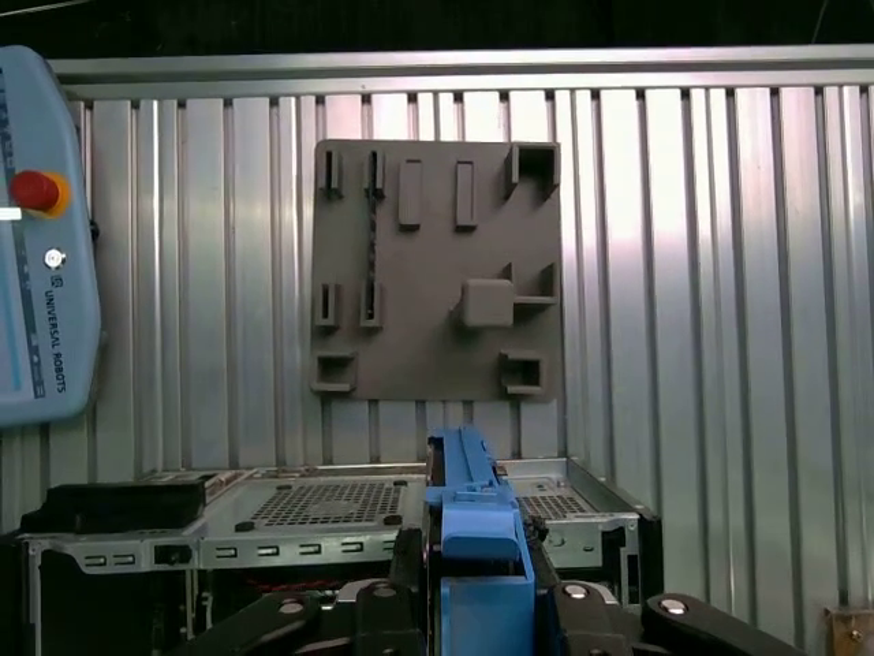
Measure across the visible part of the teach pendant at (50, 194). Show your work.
Physical span ≈ 27.4 cm
Endpoints: (50, 71), (50, 421)
Span in the image = 421 - 71 = 350 px
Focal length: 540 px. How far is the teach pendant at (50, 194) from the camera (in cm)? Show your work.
Depth = focal length · physical span / span in the image = 540 · 27.4 / 350 = 42.3 cm
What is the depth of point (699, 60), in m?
0.467
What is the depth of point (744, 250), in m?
0.464
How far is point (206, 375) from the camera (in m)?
0.451
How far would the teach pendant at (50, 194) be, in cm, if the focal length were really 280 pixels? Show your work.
Depth = focal length · physical span / span in the image = 280 · 27.4 / 350 = 21.9 cm
